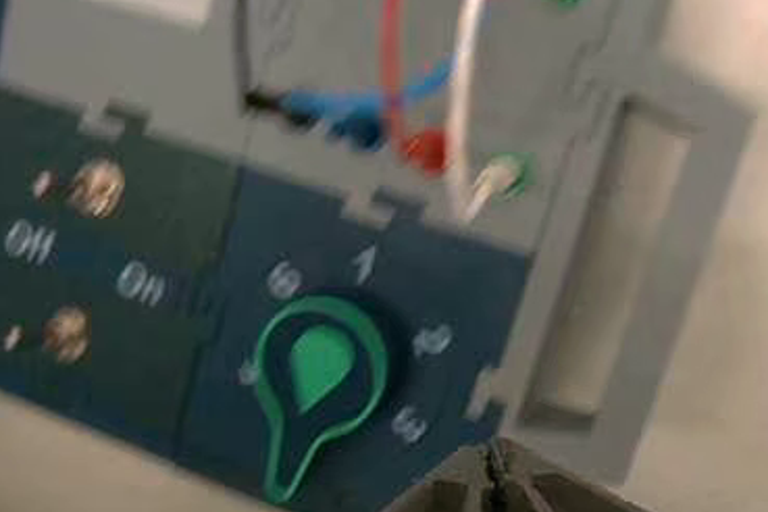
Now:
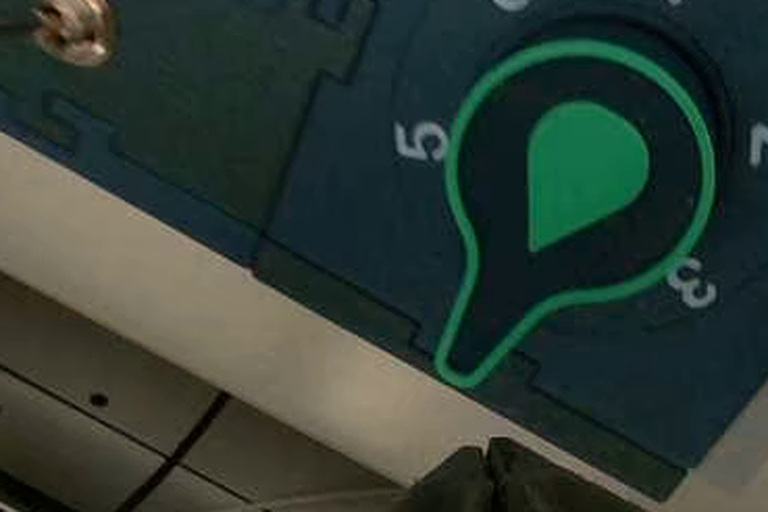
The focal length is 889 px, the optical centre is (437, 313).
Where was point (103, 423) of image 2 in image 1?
out of view
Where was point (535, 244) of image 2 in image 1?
[303, 409]
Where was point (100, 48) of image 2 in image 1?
[82, 345]
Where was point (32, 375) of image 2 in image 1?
out of view
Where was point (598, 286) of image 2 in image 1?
[341, 424]
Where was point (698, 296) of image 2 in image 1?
[414, 432]
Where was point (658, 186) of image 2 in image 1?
[357, 366]
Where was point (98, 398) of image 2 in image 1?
out of view
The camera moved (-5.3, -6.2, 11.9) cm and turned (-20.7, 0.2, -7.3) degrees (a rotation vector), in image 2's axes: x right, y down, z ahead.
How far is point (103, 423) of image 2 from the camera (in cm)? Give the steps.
In image 1: out of view, so can't triangulate
Estimated depth ≈ 46.2 cm
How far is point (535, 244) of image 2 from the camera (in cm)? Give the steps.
In image 1: (303, 409)
Lens distortion: small
With the camera's turn undone = (303, 409) rotated by (20.7, -0.2, 7.3) degrees = (305, 64)
Parallax in x = 305 − 535 = -230 px
Pixels from centre = 305 − 437 = -132 px
Depth = (focal length × move right − pixels from centre × move ahead) ÷ parallax = (889 × (-5.3) − (-132) × 11.9) ÷ (-230) = (-4711.7 − (-1570.8)) ÷ (-230) = -3140.9 ÷ (-230) = 13.7 cm
